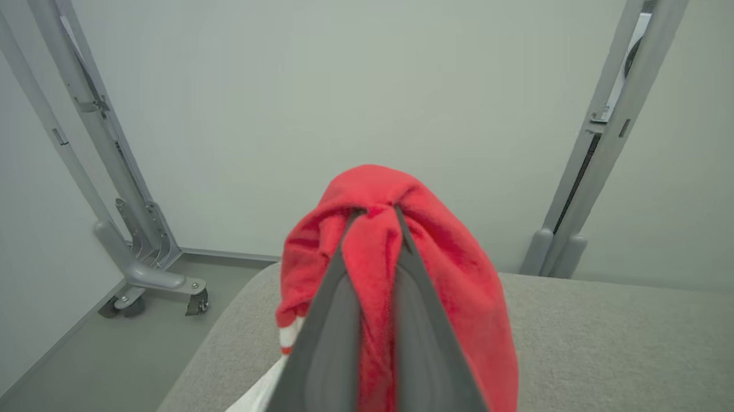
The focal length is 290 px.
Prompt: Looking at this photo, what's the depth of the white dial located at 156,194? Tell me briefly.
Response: I'd need a view that shows the white dial, and this one doesn't.

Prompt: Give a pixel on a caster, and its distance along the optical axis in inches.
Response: 126,306, 26.8 in

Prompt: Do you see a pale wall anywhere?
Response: yes

